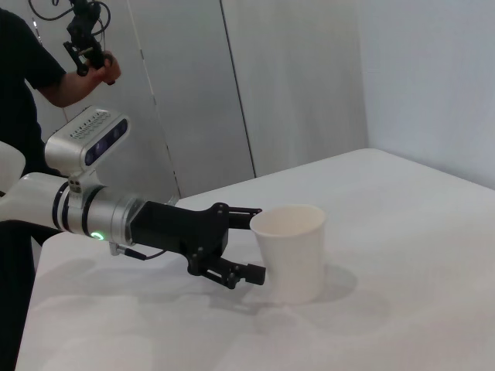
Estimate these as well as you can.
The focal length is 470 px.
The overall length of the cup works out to 9.8 cm.
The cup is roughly 6.0 cm across.
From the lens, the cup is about 45.3 cm away.
